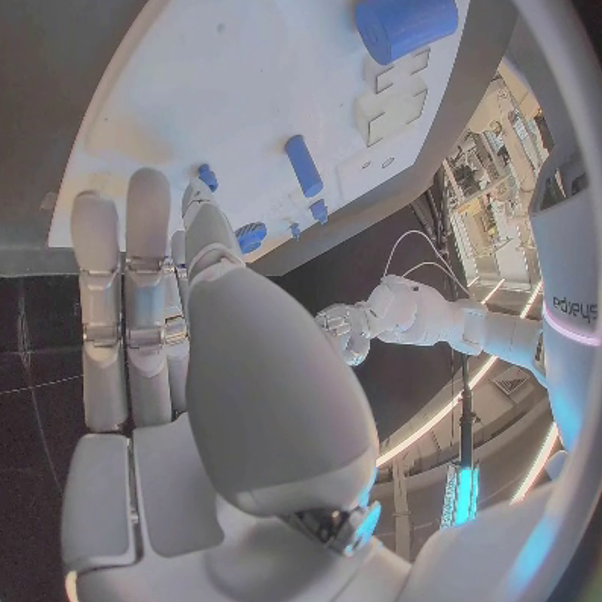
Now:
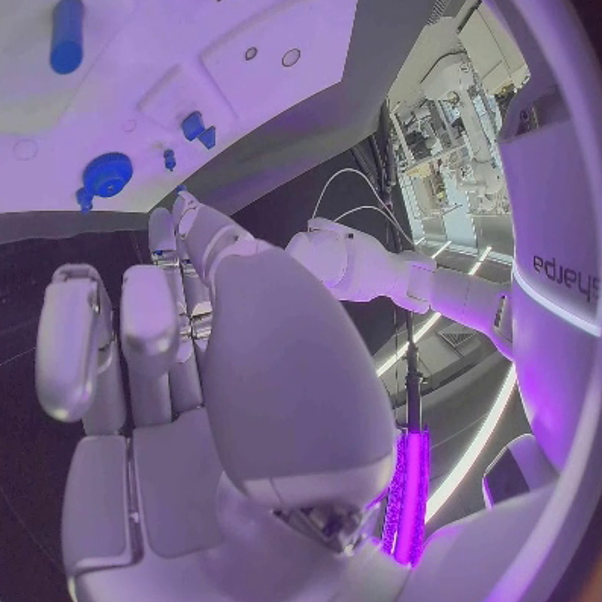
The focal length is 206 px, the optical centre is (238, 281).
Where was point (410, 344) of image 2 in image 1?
[464, 385]
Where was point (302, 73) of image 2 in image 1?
[390, 168]
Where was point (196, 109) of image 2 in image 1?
[322, 198]
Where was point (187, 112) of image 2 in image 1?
[316, 200]
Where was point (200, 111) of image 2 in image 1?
[324, 199]
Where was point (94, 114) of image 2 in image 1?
[263, 198]
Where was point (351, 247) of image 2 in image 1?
[417, 299]
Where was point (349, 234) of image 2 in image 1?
[415, 287]
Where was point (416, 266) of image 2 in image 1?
[470, 312]
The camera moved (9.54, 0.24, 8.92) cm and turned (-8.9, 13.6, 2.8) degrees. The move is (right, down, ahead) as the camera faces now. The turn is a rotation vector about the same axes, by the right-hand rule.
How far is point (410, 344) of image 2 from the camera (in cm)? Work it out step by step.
Same point in image 1: (464, 385)
Lens distortion: too large to triangulate
Depth by eye ≈ 52.5 cm
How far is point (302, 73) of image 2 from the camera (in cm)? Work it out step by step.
Same point in image 1: (390, 168)
Lens distortion: too large to triangulate
Depth by eye ≈ 19.5 cm
